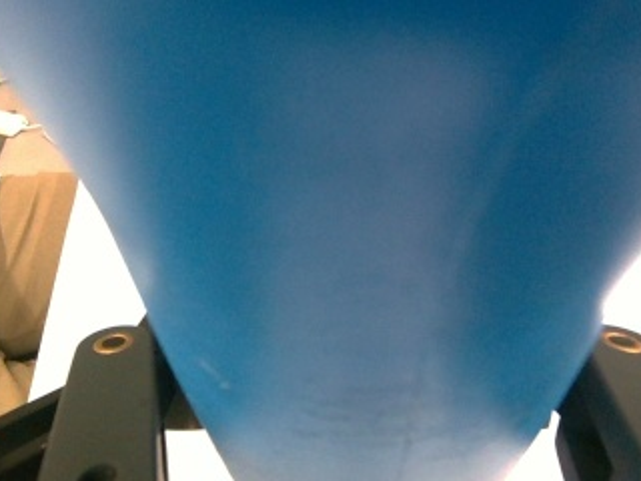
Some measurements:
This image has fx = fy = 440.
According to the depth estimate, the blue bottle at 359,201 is 1.7 in from the camera.
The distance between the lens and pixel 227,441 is 3.2 in.
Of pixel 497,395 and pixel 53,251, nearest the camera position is pixel 497,395.
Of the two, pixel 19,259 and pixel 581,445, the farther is pixel 19,259.
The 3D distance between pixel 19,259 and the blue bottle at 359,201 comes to 15.8 in.
